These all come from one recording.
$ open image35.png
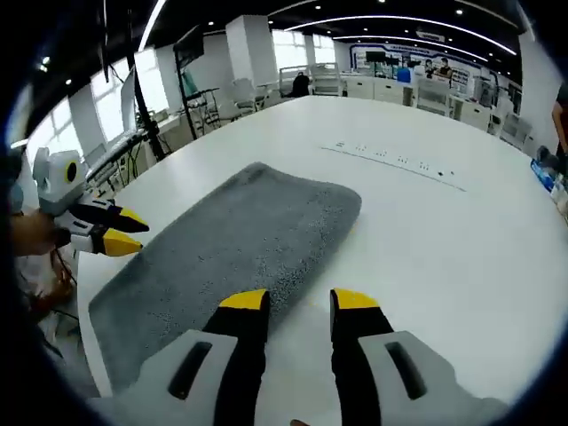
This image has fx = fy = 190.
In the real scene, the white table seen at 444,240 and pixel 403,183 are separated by 11 cm, point to point.
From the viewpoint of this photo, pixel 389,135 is 37 cm away.
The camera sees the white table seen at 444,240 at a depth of 15 cm.
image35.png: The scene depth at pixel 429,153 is 30 cm.
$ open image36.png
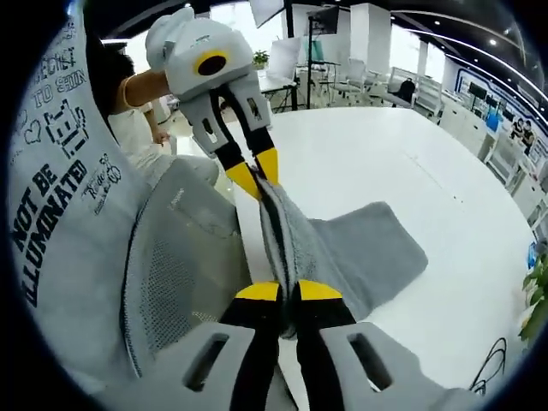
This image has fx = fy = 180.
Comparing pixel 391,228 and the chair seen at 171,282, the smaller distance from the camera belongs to the chair seen at 171,282.
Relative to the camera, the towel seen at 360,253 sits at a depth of 29 cm.
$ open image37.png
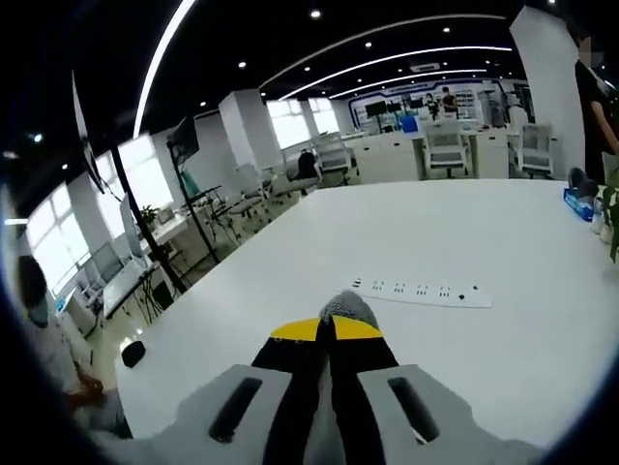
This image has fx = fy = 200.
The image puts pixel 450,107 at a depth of 407 cm.
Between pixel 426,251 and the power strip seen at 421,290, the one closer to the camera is the power strip seen at 421,290.
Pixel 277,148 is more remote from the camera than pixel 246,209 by 154 cm.
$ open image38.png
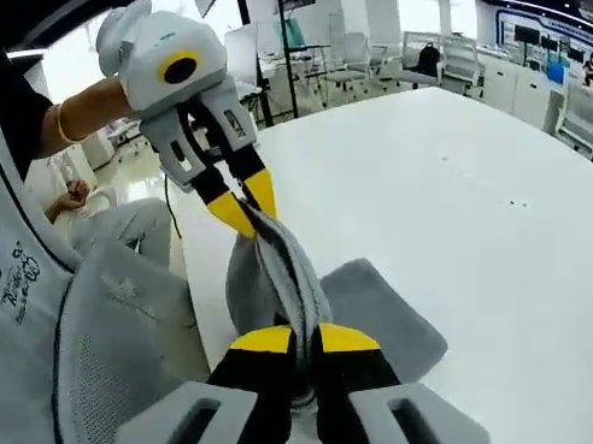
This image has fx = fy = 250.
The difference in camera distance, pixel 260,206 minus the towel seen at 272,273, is 5 cm.
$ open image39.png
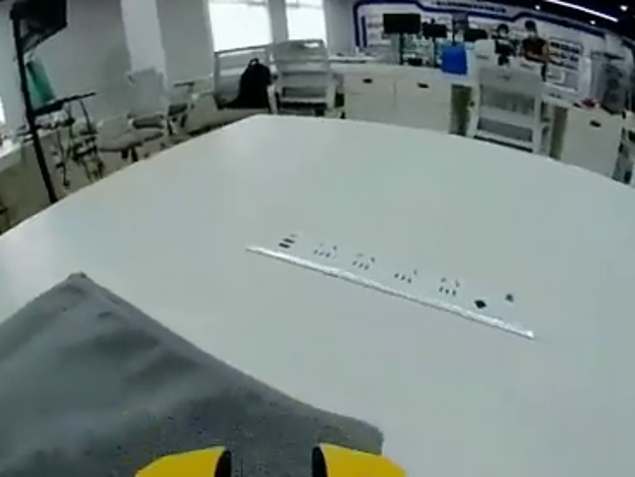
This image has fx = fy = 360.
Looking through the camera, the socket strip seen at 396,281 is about 32 cm away.
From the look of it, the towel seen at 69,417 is 18 cm from the camera.
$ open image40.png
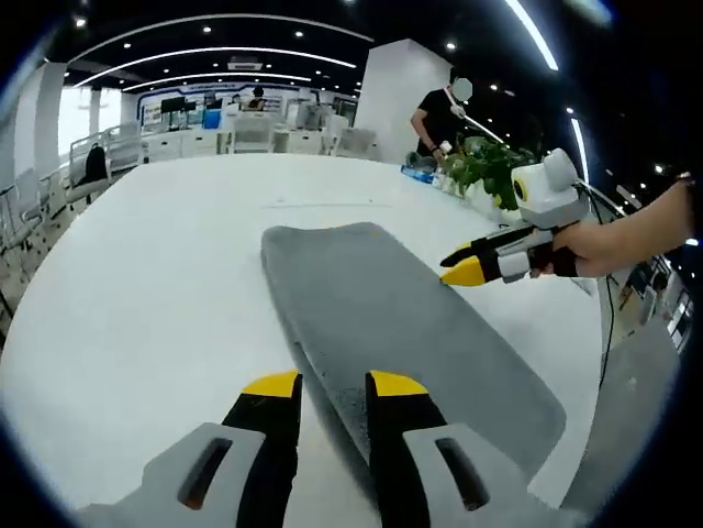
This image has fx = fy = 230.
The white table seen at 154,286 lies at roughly 18 cm from the camera.
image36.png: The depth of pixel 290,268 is 12 cm.
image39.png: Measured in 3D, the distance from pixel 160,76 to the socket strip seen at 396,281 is 334 cm.
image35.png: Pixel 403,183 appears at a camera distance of 24 cm.
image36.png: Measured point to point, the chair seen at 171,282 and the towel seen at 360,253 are 30 cm apart.
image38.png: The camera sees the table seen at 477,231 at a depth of 35 cm.
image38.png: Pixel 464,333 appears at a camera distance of 25 cm.
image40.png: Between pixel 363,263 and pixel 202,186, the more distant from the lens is pixel 202,186.
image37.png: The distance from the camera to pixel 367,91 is 528 cm.
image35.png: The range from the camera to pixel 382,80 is 184 cm.
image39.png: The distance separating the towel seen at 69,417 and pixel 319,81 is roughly 276 cm.
